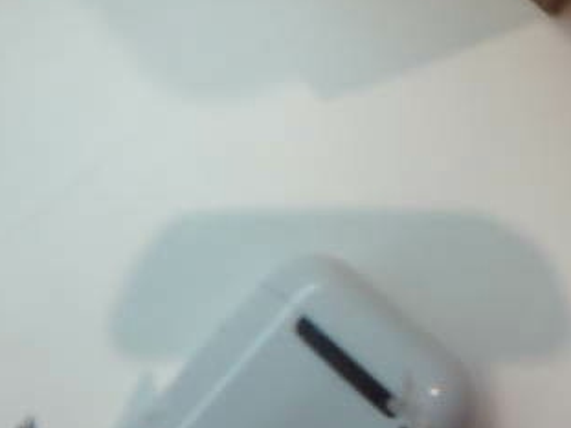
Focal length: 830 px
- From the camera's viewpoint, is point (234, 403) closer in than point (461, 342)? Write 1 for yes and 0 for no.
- 1
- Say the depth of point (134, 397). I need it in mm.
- ~159 mm.
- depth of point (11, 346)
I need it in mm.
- ~164 mm.
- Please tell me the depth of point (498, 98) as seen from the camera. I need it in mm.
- ~182 mm.
